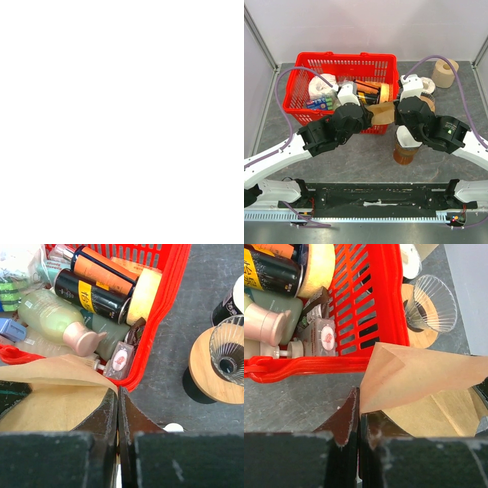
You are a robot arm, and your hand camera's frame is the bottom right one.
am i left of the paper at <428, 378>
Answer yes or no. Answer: Yes.
